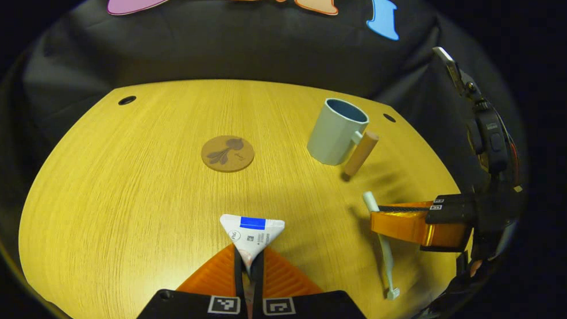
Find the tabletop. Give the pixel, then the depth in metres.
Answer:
(126,192), 0.185 metres

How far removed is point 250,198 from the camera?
238 millimetres

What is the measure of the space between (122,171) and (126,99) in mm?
328

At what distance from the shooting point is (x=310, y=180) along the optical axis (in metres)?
0.288

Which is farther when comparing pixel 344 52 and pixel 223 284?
pixel 344 52

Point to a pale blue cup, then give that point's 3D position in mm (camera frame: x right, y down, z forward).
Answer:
(334,131), at (79, -48, 273)

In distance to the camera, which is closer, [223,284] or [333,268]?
[223,284]

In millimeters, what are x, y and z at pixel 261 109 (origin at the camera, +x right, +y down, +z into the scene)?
(-49, -137, 426)

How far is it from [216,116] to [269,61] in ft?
0.979

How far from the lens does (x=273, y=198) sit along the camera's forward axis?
24.7 cm

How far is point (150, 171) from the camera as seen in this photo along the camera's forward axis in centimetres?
22.3

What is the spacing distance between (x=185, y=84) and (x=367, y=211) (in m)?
0.595

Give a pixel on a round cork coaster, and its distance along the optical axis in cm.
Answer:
(228, 153), 28.8 cm

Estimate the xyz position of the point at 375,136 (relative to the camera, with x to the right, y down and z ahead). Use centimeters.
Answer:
(12.7, -3.7, 22.7)

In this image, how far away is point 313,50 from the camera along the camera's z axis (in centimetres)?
48.6

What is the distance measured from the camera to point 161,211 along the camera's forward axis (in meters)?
0.185

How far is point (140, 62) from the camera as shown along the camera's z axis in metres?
0.358

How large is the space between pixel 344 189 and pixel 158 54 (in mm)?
623

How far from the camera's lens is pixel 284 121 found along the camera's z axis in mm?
404

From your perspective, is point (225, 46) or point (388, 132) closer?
point (225, 46)
